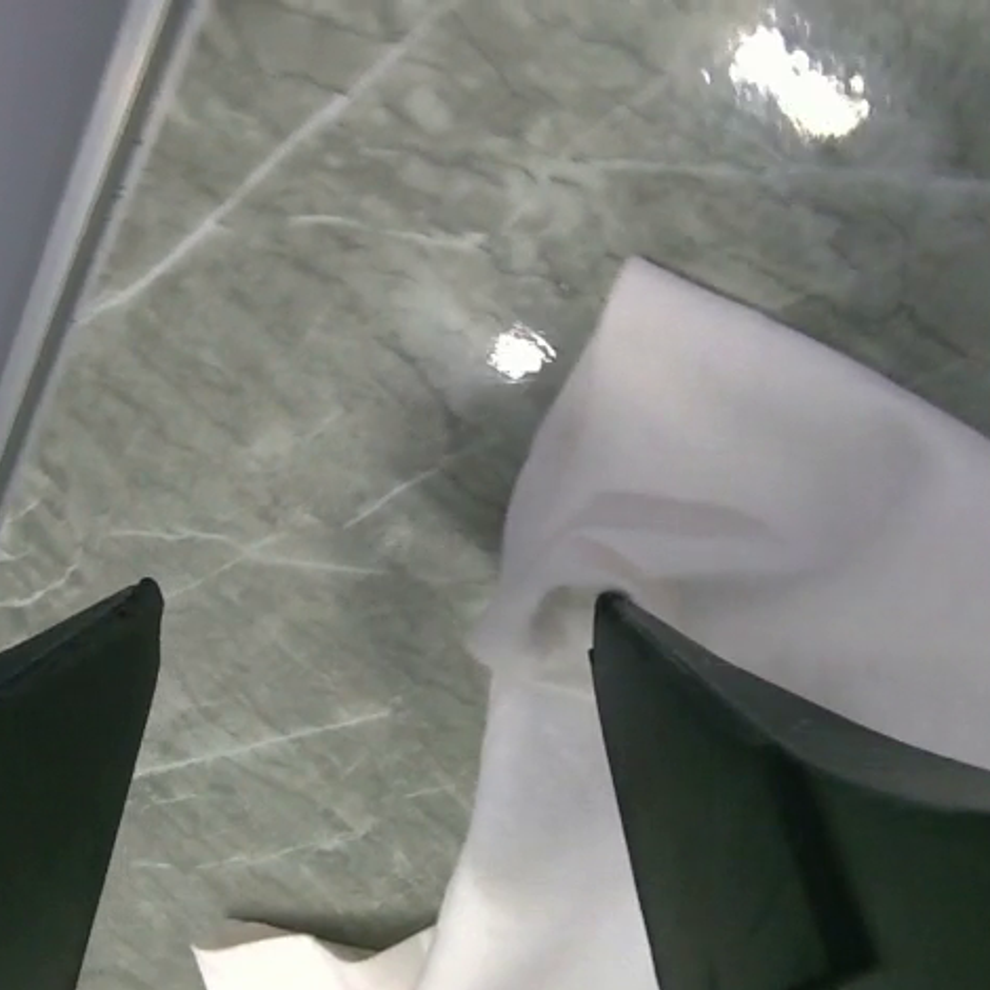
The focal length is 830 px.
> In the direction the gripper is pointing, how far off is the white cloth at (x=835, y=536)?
roughly 8 millimeters
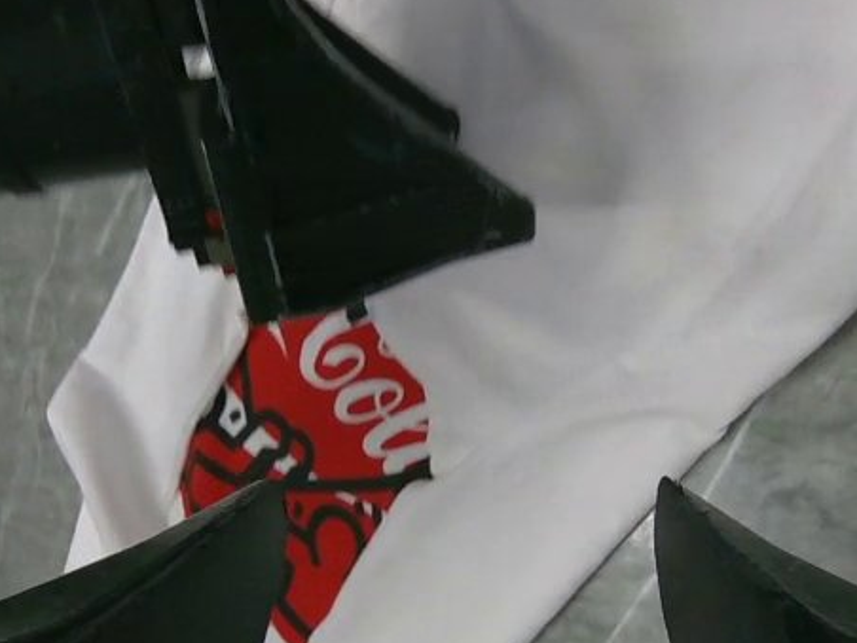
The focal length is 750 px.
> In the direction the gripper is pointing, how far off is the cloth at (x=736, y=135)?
roughly 146 millimeters
